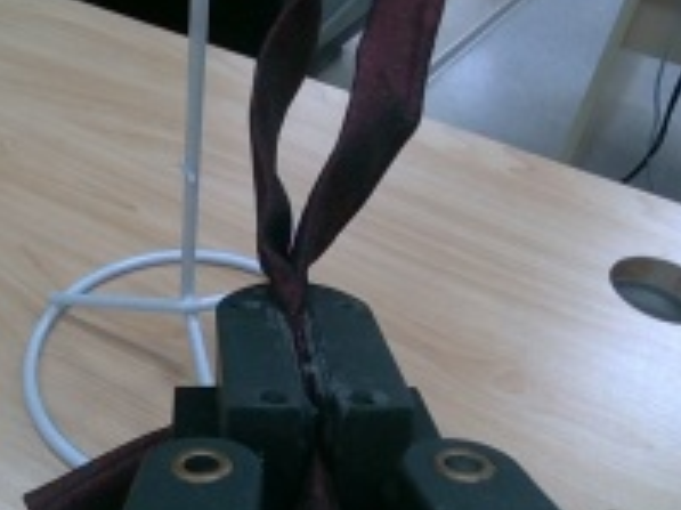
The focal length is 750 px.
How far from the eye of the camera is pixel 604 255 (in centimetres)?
40.5

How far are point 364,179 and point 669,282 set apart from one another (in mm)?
318

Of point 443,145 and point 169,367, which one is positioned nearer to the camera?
point 169,367

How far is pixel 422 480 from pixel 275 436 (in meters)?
0.017

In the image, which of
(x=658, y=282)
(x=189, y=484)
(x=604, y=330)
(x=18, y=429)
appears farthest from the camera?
(x=658, y=282)

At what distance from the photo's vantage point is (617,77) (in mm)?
1522

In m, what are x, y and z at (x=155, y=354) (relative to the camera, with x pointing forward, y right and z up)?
(0.306, -0.079, -0.042)

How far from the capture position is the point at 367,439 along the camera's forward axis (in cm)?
8.1

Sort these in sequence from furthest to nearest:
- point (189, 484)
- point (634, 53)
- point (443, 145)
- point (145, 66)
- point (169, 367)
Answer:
point (634, 53), point (145, 66), point (443, 145), point (169, 367), point (189, 484)

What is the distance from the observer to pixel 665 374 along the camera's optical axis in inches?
13.49

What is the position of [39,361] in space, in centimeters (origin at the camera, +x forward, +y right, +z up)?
(29.2, -12.5, -4.4)

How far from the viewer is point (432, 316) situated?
35.0 cm

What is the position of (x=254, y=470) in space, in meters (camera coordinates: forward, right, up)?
(0.070, -0.008, -0.021)

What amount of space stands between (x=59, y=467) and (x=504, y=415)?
0.577 feet

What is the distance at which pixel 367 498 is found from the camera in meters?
0.082

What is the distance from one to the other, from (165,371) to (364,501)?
231 millimetres

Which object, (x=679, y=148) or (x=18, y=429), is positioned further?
(x=679, y=148)

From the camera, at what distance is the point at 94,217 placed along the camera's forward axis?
37.1cm

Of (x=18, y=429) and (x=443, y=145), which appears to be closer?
(x=18, y=429)

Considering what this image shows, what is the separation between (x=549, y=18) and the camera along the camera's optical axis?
2.434 m

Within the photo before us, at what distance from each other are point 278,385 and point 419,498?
0.022 m

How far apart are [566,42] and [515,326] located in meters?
2.128

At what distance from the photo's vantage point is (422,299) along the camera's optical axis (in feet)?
1.177
